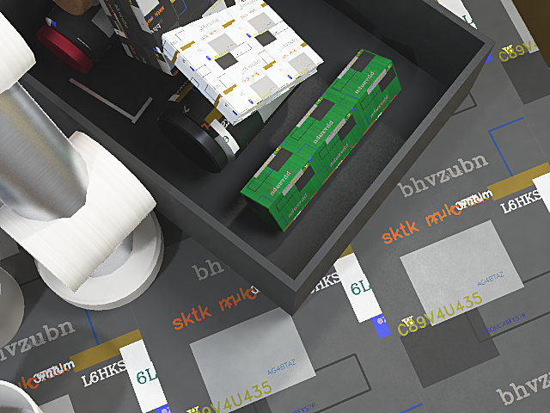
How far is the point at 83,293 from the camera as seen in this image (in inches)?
32.66

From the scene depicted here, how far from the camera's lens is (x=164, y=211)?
2.834ft

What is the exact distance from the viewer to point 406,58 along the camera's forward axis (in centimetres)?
93.9

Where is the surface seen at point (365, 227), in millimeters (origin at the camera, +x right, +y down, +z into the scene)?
(91, 21, 887)

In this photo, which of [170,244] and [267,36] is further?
[170,244]

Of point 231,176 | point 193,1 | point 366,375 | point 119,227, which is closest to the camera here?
point 119,227

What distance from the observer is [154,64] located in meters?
0.814

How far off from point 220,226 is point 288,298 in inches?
3.65

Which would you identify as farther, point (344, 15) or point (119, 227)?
point (344, 15)

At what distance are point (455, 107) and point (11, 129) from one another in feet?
1.509

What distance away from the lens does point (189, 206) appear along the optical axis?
76.7cm

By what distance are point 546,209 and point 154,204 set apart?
40.4 cm

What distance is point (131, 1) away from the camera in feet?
2.443

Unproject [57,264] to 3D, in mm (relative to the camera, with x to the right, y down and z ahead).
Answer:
(-174, 46, 705)

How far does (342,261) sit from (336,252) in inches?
2.23

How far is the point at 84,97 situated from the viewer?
0.923m

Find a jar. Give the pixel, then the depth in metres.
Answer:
(78, 36), 0.874 metres

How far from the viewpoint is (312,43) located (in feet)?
3.095
